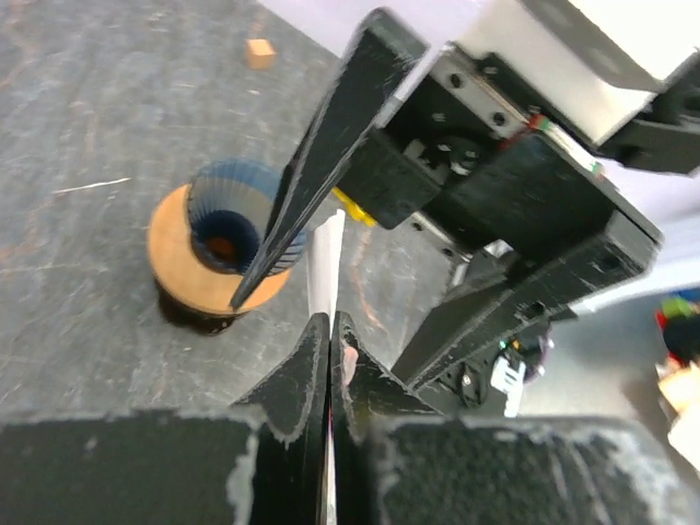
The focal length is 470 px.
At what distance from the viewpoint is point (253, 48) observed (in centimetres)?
58.6

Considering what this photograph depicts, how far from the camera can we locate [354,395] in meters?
0.084

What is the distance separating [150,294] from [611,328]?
2.032ft

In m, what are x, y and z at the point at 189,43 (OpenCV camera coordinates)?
(-0.198, -0.271, 0.577)

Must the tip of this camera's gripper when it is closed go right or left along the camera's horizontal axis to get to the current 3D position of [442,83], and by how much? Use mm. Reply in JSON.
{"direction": "right", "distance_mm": 38}

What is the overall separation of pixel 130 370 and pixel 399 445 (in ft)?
1.420

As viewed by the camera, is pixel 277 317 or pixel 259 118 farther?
pixel 259 118

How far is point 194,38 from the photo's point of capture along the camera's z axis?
22.97 inches

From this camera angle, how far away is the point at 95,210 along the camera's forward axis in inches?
17.72

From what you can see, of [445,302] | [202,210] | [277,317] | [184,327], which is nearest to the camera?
[445,302]

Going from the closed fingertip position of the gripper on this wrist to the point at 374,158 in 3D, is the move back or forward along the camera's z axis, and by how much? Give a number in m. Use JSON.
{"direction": "forward", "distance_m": 0.051}

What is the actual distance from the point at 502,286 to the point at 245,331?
0.329 meters

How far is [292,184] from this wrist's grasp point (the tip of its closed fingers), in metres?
0.057

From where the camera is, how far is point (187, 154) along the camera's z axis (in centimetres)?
51.5

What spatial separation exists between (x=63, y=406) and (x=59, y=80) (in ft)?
1.104

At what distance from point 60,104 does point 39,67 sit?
0.162 ft

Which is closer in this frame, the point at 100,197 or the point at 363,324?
the point at 100,197

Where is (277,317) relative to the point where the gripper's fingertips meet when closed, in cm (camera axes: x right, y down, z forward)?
(-6.9, 3.8, 33.7)

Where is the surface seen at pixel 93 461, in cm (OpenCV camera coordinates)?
(-1.7, 1.3, 3.1)

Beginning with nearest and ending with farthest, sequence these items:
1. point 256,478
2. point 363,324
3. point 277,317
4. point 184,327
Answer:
point 256,478 → point 184,327 → point 277,317 → point 363,324

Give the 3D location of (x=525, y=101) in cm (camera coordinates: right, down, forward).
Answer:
(5.9, -5.4, 16.1)

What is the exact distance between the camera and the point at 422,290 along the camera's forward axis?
0.577 m

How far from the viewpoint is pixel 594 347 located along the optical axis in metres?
0.657

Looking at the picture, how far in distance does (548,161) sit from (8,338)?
0.423m

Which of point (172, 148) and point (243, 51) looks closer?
point (172, 148)

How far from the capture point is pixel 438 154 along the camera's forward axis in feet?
0.637

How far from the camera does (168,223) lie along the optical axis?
376mm
